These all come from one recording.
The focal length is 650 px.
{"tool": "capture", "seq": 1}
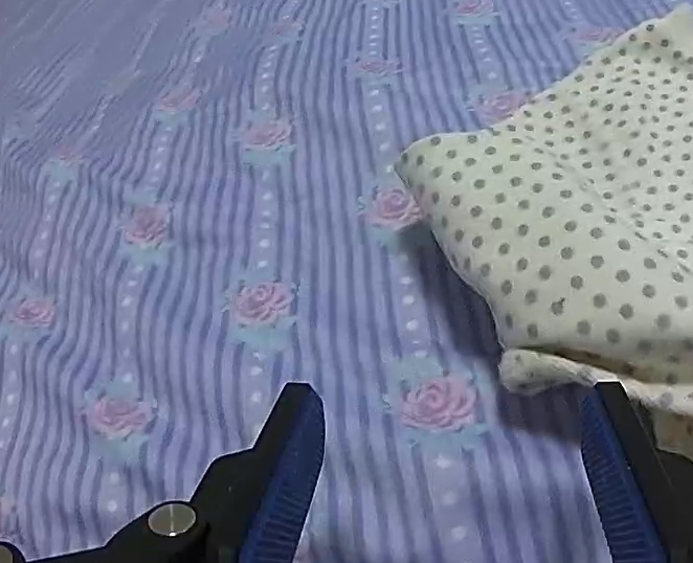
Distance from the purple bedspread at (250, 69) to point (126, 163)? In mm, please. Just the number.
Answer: 83
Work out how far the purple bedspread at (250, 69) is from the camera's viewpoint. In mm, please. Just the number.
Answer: 324
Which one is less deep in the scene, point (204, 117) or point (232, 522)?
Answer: point (232, 522)
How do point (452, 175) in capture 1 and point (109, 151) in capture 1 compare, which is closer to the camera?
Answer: point (452, 175) in capture 1
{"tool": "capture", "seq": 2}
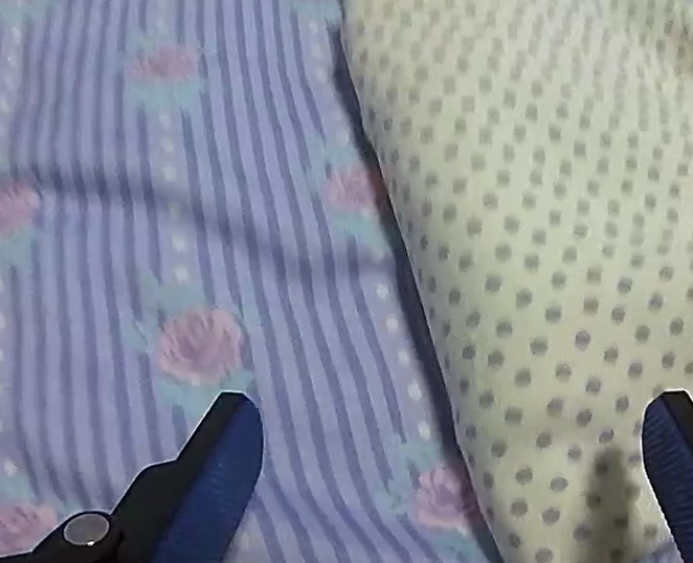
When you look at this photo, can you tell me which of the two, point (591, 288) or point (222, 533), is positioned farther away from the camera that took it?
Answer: point (591, 288)
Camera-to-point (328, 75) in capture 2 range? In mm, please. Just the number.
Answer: 199
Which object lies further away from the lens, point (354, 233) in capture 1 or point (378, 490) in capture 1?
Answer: point (354, 233) in capture 1
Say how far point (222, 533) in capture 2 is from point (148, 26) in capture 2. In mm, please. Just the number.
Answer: 163
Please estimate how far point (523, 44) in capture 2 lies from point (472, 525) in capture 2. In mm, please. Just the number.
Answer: 134
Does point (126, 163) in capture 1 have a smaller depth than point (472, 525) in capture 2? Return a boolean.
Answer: false
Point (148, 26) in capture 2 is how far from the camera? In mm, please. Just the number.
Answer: 196
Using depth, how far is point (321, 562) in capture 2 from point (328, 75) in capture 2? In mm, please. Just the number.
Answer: 143
